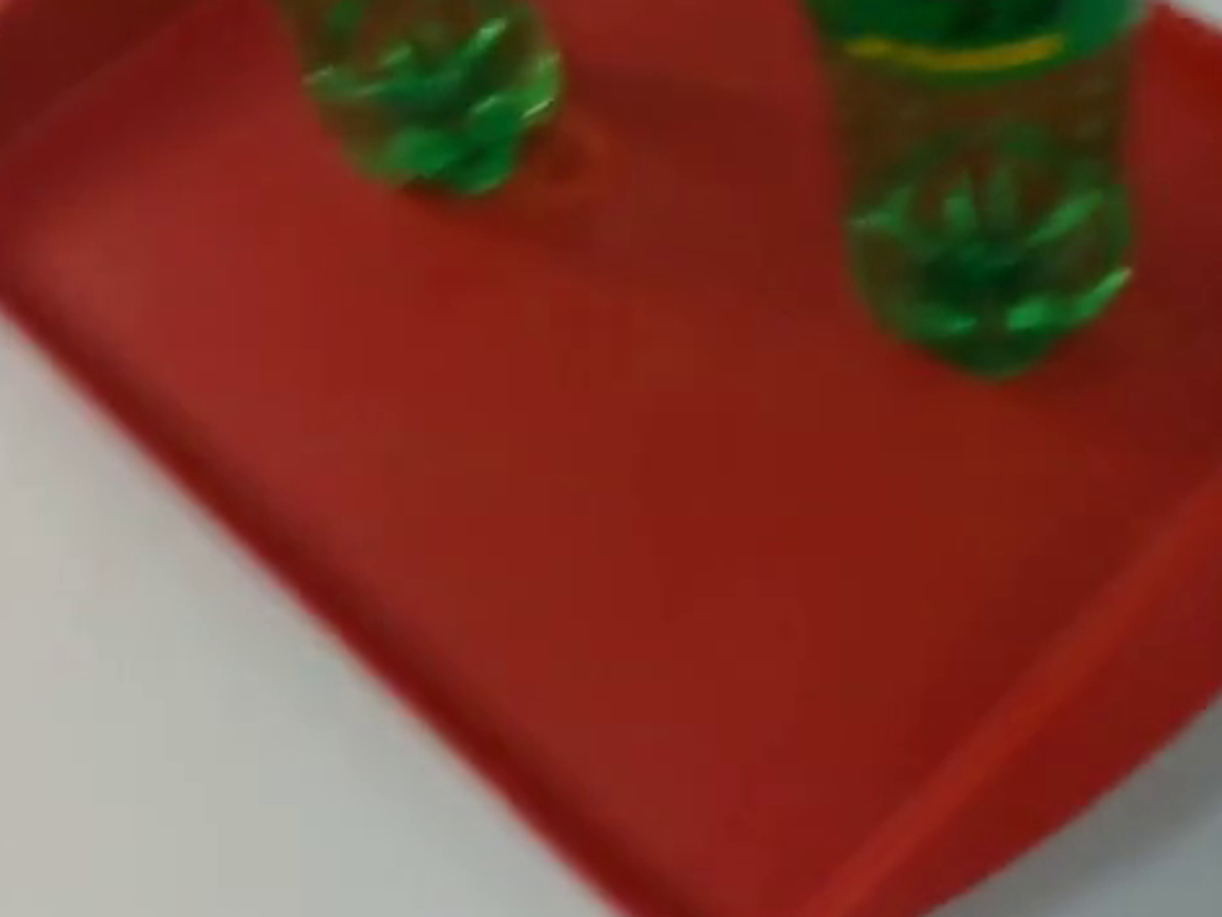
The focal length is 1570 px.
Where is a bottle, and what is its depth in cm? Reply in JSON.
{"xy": [979, 86], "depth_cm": 28.5}
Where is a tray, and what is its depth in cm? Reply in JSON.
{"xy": [793, 612], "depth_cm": 34.7}
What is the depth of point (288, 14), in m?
0.368
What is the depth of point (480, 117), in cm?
39.6
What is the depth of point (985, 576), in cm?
34.5
